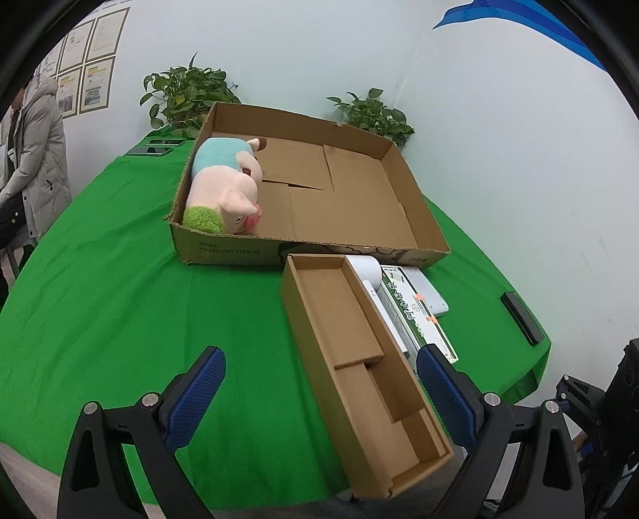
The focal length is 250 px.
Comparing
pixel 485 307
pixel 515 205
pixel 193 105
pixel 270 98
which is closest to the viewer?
pixel 485 307

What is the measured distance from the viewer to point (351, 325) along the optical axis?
261mm

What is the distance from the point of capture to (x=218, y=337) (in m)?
0.24

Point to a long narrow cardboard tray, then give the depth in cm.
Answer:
[360, 339], 24.9 cm

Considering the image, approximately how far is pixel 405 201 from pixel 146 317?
21.29 inches

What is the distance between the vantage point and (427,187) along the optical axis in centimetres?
99.0

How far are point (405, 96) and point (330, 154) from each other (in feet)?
3.25

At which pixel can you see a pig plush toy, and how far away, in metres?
(224, 192), 0.266 metres

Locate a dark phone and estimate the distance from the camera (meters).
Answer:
[521, 317], 0.447 meters

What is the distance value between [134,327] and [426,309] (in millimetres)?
379

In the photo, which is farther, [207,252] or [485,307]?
[485,307]

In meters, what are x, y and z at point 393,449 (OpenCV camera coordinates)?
(0.068, 0.159, 0.177)

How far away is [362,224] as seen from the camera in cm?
45.5

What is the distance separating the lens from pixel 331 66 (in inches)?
37.12

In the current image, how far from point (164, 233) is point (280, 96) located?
1.11 metres

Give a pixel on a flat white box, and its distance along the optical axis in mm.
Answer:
[429,292], 383 mm

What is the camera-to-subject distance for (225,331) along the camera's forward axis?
251 millimetres

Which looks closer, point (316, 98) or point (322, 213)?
point (322, 213)

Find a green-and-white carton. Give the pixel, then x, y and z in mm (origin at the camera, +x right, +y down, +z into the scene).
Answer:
[415, 315], at (129, 53, 308)

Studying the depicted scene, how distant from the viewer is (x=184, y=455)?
0.14 metres

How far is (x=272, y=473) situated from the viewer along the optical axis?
0.16 meters

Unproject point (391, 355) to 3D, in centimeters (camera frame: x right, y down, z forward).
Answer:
(7.4, 8.0, 23.4)

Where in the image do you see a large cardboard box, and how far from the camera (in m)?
(415, 208), 0.494 m
